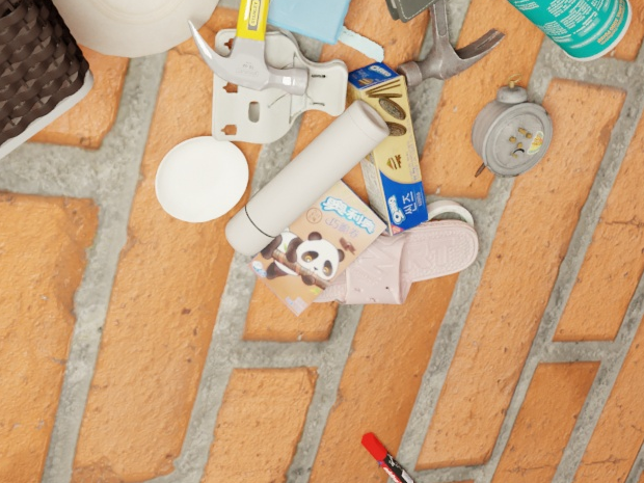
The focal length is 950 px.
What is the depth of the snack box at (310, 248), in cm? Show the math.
Edge pixels: (270, 290), (365, 203)
Real span parallel to the image plane: about 15.3 cm
Span in pixels = sqrt((365 - 270)^2 + (290 - 203)^2) = 129 px
Distance from the camera = focal length * real span / span in pixels = 950 * 15.3 / 129 = 112.7 cm
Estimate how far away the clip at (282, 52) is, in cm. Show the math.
Edge pixels: (213, 86), (347, 86)
Real span parallel to the image plane: about 14.6 cm
Span in pixels = 347 - 213 = 134 px
Distance from the camera = focal length * real span / span in pixels = 950 * 14.6 / 134 = 103.5 cm
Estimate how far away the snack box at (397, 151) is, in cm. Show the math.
Edge pixels: (374, 62), (403, 231)
Real span parallel to the image plane: about 20.4 cm
Span in pixels = sqrt((403 - 374)^2 + (231 - 62)^2) = 171 px
Distance from the camera = focal length * real span / span in pixels = 950 * 20.4 / 171 = 113.3 cm
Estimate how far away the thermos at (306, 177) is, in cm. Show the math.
Edge pixels: (232, 248), (377, 113)
Real span parallel to the image plane: about 22.3 cm
Span in pixels = sqrt((377 - 232)^2 + (248 - 113)^2) = 198 px
Distance from the camera = focal length * real span / span in pixels = 950 * 22.3 / 198 = 107.0 cm
